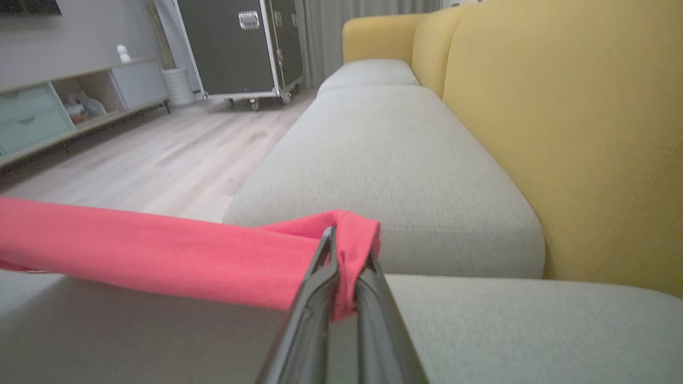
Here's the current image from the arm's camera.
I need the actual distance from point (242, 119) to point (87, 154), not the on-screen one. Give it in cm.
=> 110.4 cm
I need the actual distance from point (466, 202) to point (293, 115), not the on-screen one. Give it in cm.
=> 205.2 cm
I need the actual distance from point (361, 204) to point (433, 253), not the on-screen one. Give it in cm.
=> 13.5 cm
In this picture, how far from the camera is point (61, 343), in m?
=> 0.224 m
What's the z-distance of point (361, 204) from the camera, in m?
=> 0.432 m
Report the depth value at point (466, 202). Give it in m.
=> 0.424 m
